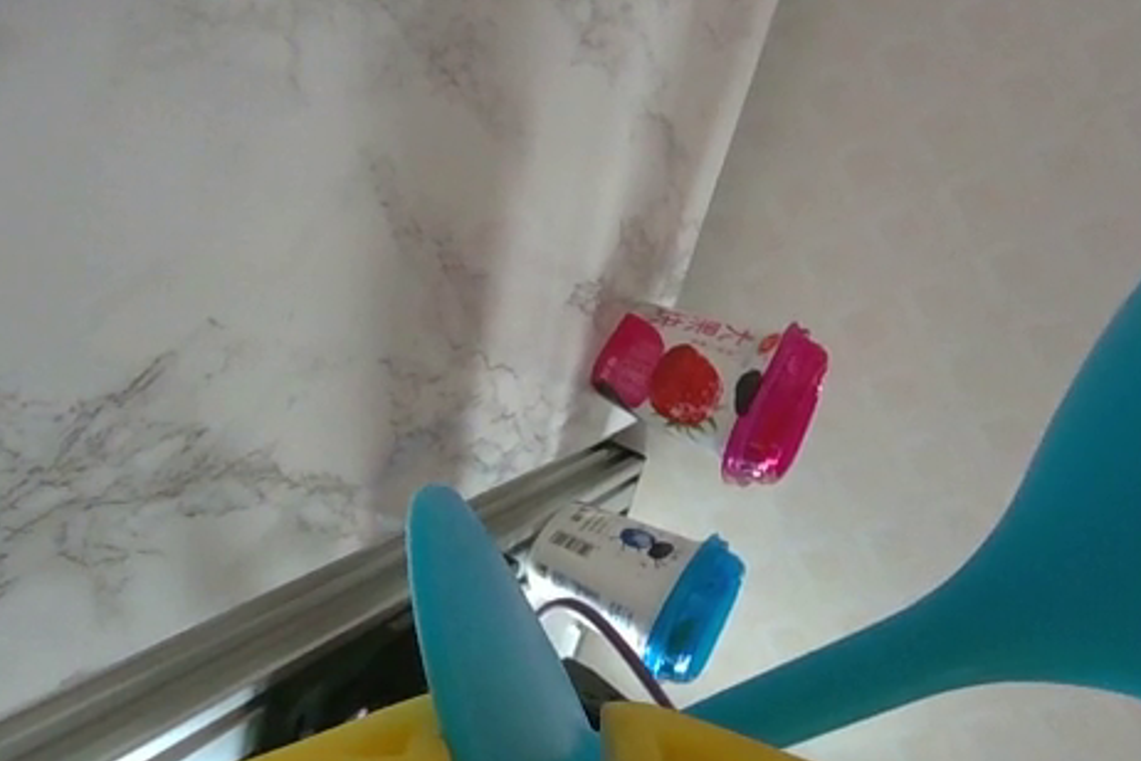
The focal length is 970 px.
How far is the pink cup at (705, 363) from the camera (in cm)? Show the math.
Actual span ≈ 12.0 cm
Edge pixels: (629, 311), (804, 432)
Span in pixels = √((804 − 629)² + (432 − 311)²) = 213 px
Depth = focal length × actual span / span in pixels = 970 × 12.0 / 213 = 54.6 cm
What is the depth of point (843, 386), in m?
0.665
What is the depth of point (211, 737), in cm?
35.6
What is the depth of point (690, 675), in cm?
57.6
